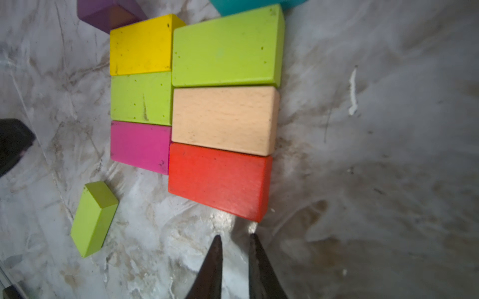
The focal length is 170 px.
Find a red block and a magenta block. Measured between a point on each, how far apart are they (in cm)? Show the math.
Red block: pixel (223, 180), depth ≈ 8.5 cm
Magenta block: pixel (140, 141), depth ≈ 11.2 cm
Difference across the image ≈ 6.0 cm
Depth difference = 11.2 − 8.5 = 2.7 cm
Straight-line distance = √(difference across the image² + depth difference²) = √(6.0² + 2.7²) = 6.6 cm
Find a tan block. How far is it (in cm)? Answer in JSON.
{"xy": [227, 118], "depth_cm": 8.4}
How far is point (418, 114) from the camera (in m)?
0.065
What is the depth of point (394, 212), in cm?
6.9
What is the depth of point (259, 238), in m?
0.095
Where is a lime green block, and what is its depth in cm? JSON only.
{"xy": [228, 50], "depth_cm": 8.1}
